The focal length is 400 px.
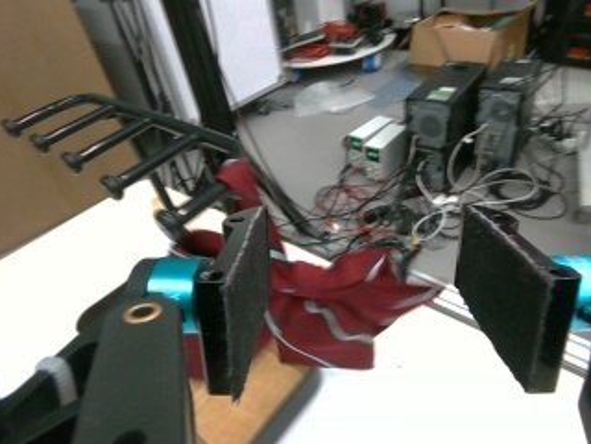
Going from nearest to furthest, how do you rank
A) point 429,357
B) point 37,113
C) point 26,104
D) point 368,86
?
1. point 37,113
2. point 429,357
3. point 26,104
4. point 368,86

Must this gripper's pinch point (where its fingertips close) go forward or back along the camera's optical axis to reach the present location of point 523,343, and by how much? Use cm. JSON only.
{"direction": "back", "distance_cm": 3.4}

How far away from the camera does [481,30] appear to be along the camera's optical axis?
1946 millimetres

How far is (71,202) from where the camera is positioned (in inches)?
70.83

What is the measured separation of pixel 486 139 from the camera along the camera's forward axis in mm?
1459

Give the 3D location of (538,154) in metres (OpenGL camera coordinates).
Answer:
(1.008, 0.280, -1.591)

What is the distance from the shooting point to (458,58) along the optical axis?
2077 mm

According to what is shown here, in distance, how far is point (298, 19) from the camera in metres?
2.81

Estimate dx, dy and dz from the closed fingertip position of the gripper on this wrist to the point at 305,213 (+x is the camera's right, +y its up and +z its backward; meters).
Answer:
(0.026, 0.041, -1.449)

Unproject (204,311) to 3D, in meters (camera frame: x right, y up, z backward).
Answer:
(-0.017, -0.017, -0.075)

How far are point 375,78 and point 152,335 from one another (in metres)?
2.66

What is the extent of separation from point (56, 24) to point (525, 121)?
1.79m

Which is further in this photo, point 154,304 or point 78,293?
point 78,293

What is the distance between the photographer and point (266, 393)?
10.69 inches

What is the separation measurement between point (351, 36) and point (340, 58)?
210 mm

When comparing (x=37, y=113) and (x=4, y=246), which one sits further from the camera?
(x=4, y=246)

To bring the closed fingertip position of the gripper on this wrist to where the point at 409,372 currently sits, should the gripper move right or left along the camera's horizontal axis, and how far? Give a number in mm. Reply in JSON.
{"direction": "right", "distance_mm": 65}

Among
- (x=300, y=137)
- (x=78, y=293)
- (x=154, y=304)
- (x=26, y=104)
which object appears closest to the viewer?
(x=154, y=304)

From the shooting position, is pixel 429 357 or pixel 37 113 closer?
pixel 37 113

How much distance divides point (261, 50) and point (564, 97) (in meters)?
1.63

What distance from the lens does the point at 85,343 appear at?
69 millimetres

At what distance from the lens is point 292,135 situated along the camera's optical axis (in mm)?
2117

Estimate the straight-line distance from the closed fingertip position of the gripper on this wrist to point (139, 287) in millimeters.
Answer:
57

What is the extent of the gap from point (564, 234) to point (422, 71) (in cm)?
148.2

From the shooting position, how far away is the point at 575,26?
2.12 m

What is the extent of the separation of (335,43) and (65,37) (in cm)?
160.9

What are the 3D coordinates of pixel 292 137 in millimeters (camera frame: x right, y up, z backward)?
(-11, 439, -2104)
